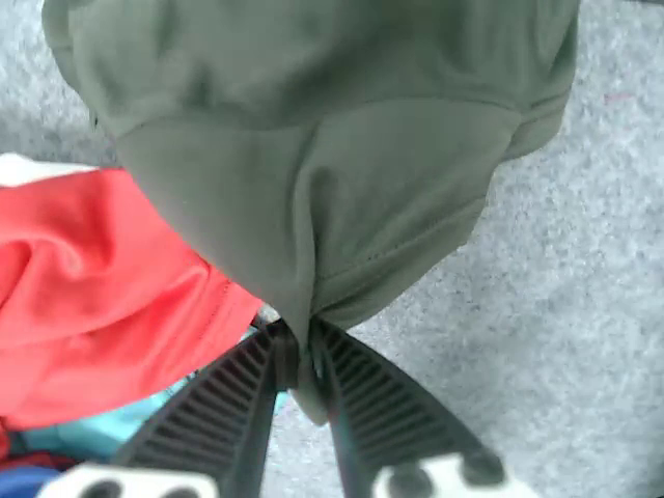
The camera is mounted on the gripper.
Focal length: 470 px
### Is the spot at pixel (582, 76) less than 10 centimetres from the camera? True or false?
false

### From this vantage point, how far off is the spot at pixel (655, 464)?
about 25 centimetres

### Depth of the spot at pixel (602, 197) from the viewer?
about 22 centimetres

